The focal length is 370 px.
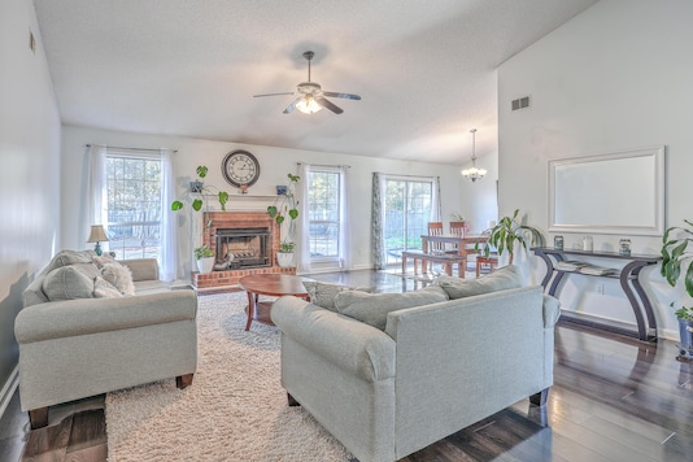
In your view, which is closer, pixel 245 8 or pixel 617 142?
pixel 245 8

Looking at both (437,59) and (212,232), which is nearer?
(437,59)

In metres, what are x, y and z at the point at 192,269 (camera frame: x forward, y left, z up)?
(6.43, 2.68, -0.65)

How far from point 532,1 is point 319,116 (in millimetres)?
3370

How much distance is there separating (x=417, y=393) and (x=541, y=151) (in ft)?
14.0

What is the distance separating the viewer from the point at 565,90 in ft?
15.3

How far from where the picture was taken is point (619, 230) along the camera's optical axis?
4.36 meters

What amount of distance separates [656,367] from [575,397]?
1146 mm

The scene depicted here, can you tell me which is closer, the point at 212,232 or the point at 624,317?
the point at 624,317

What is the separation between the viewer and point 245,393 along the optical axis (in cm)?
264

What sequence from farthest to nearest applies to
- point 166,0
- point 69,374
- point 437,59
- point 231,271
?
point 231,271, point 437,59, point 166,0, point 69,374

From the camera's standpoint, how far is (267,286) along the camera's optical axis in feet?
13.5

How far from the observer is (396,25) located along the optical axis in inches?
159

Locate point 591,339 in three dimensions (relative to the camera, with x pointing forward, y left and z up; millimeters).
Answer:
(3975, -2519, -1109)

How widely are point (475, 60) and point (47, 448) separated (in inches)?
225

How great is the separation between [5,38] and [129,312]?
1958 mm

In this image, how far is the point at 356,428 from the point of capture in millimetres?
1804

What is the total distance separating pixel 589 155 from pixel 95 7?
547 centimetres

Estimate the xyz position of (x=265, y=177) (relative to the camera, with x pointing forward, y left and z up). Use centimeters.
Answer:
(717, 159, 106)

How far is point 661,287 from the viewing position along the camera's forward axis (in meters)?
4.11

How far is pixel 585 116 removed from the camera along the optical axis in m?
4.51

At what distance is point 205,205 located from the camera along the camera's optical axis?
652cm

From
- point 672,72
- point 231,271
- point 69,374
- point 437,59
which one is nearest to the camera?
point 69,374
